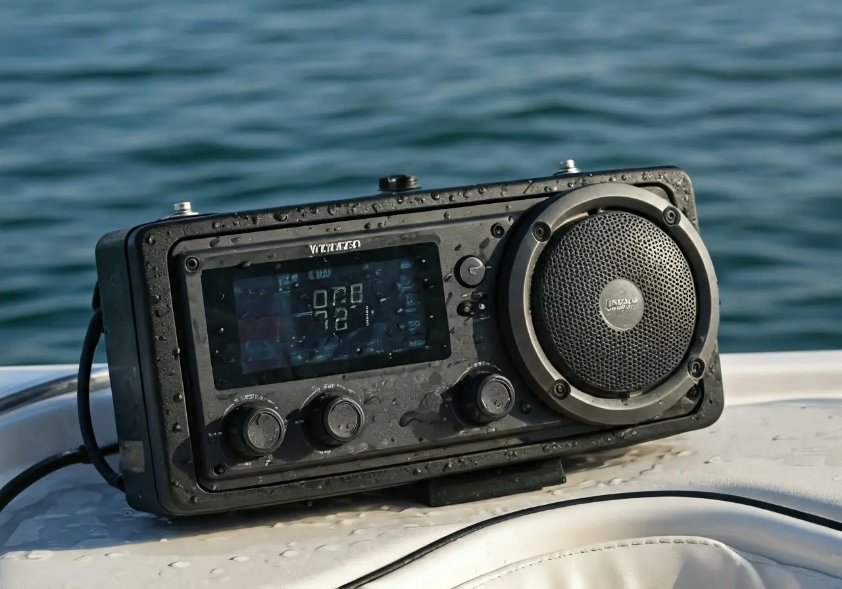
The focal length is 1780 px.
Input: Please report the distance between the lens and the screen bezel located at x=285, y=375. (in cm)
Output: 75.6 cm
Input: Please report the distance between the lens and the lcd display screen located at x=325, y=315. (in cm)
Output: 76.2 cm
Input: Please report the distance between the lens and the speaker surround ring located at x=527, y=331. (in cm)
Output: 77.6 cm
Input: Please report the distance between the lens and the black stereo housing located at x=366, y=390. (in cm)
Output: 76.6 cm
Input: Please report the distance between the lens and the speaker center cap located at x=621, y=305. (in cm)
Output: 78.6 cm
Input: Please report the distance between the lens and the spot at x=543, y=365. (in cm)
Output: 77.8 cm
